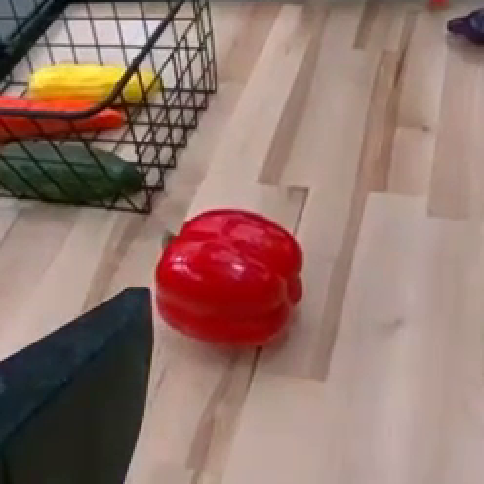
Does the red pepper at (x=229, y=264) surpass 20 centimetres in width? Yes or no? No.
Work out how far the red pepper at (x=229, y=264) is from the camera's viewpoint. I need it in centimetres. 35.5 centimetres.
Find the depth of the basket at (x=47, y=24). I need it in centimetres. 72.5 centimetres.
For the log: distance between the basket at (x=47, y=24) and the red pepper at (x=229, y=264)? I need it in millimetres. 498 millimetres.
